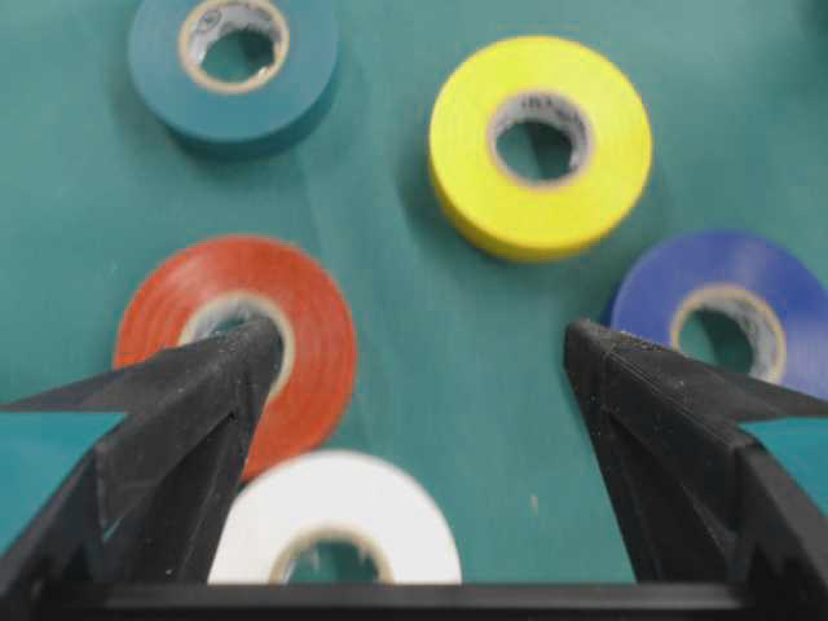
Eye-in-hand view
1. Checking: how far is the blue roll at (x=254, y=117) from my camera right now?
273 mm
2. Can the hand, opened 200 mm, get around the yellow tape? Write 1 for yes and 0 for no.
1
